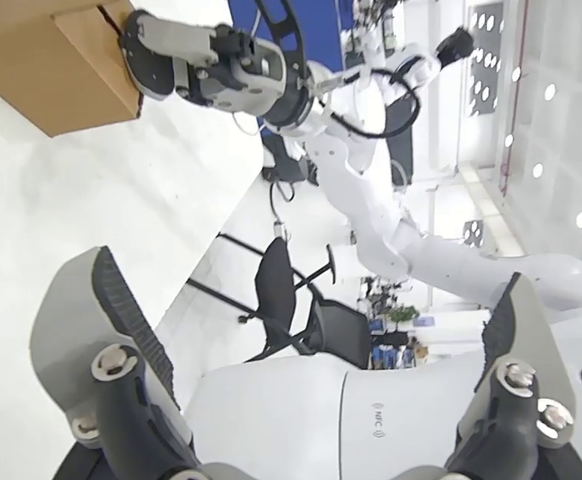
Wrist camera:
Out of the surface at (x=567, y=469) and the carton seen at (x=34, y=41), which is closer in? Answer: The surface at (x=567, y=469) sits closer.
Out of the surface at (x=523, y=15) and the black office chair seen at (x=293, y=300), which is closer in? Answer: The black office chair seen at (x=293, y=300) sits closer.
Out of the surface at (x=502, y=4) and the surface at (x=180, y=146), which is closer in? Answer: The surface at (x=180, y=146) sits closer.
